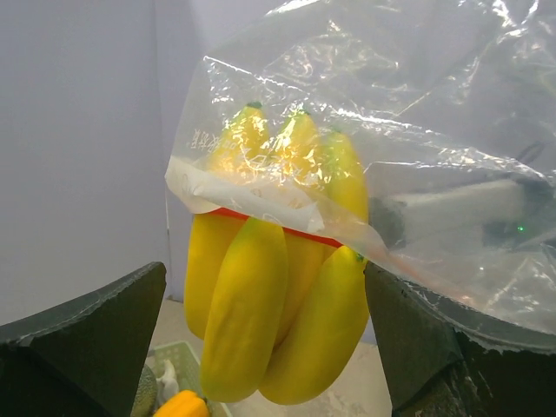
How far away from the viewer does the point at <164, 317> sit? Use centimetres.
93.4 centimetres

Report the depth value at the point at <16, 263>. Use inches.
26.1 inches

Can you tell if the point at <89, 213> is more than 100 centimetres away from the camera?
no

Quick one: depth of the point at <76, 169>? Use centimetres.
76.6 centimetres

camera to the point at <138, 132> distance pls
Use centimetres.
92.6 centimetres

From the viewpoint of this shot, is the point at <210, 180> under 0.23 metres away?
yes

